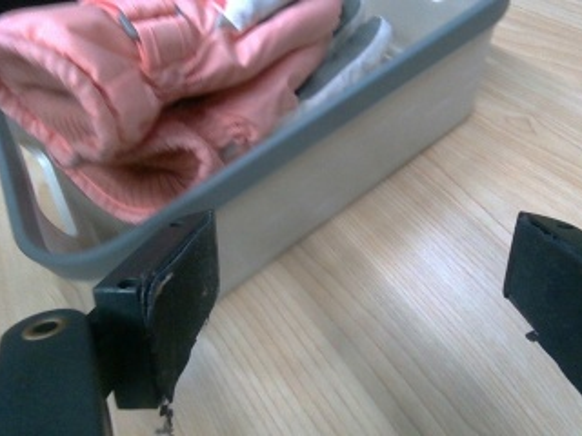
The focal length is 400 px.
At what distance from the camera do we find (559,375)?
0.542 feet

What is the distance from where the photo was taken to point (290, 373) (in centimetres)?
19.8

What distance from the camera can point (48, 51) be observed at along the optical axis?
15.8 cm

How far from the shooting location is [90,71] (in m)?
0.161

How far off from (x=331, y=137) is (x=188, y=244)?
4.91 inches

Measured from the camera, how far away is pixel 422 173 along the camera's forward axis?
0.790 ft

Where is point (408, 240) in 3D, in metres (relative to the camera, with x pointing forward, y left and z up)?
(0.219, -0.067, -0.013)

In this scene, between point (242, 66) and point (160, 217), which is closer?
point (160, 217)

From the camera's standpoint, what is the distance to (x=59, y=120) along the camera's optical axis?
179 mm

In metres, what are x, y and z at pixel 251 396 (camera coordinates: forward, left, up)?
(0.196, 0.019, -0.088)

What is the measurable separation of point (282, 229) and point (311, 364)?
0.070 metres

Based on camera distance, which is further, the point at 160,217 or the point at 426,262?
the point at 426,262

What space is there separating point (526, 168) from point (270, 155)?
0.160 meters

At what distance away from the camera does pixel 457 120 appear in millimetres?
245

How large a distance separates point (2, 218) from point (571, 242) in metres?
0.361

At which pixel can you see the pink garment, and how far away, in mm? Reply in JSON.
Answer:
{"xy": [164, 82], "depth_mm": 182}

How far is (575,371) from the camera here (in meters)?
0.071
